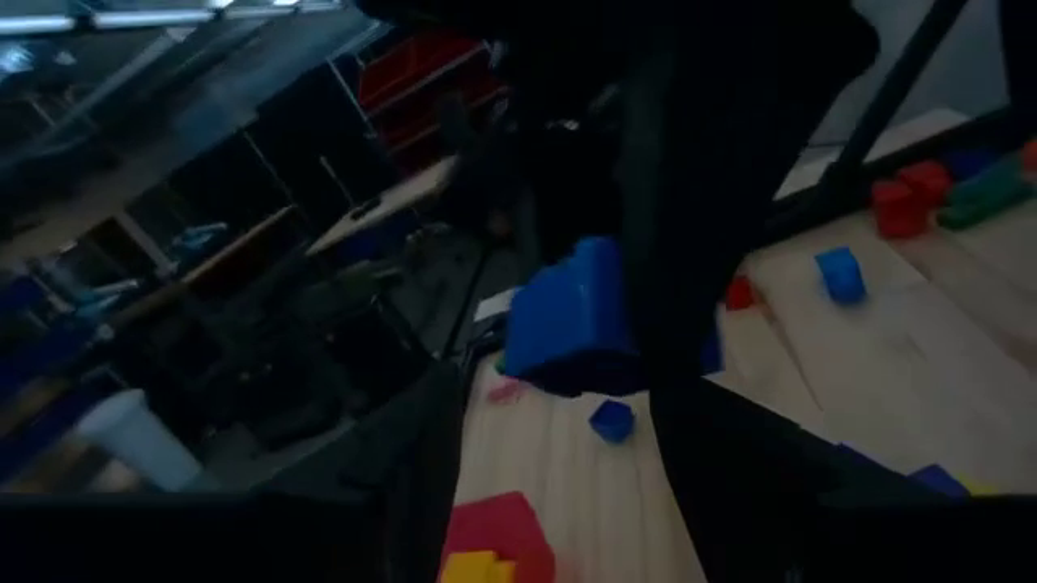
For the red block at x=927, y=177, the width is 5.2 centimeters.
